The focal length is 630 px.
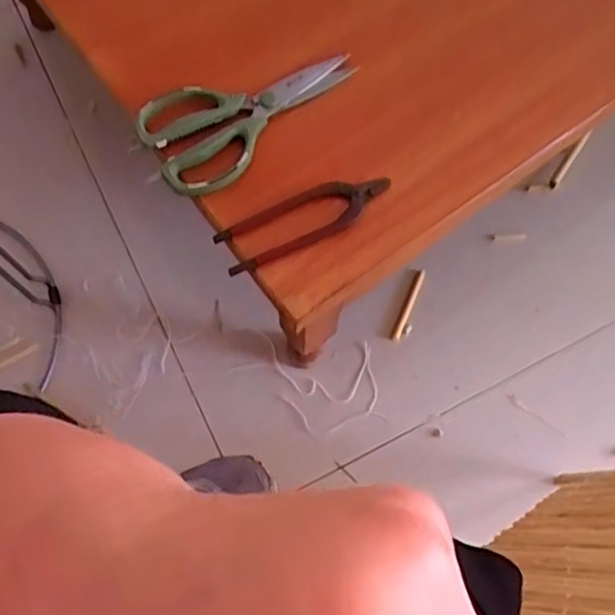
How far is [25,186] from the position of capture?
1008 mm

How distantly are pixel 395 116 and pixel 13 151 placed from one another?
0.61 meters

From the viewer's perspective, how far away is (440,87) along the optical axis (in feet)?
1.92

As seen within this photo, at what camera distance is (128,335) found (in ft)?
2.37

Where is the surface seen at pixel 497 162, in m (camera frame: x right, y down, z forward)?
(0.162, -0.124, 0.538)

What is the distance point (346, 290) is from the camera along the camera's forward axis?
507 mm

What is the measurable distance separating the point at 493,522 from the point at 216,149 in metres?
0.45

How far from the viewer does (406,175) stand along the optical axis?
0.54 metres

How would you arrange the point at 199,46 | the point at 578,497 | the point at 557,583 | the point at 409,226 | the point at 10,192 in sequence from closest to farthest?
the point at 557,583
the point at 409,226
the point at 578,497
the point at 199,46
the point at 10,192

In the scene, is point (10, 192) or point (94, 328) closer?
point (94, 328)

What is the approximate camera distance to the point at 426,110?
56.8 centimetres

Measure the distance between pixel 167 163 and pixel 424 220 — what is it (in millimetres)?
219

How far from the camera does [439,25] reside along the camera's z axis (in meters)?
0.60

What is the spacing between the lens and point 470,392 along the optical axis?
70.7 cm

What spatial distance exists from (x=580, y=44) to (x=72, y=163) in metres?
0.69

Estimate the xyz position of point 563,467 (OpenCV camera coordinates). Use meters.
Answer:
(0.273, 0.171, 0.672)

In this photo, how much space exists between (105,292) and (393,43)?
0.41 metres

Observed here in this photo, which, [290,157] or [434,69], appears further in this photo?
[434,69]

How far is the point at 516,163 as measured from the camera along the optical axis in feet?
1.78

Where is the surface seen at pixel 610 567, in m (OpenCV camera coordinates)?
(0.208, 0.179, 0.433)

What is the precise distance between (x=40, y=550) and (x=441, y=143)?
491mm

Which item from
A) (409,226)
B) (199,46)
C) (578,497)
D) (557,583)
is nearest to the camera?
(557,583)

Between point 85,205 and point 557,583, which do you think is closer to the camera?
point 557,583
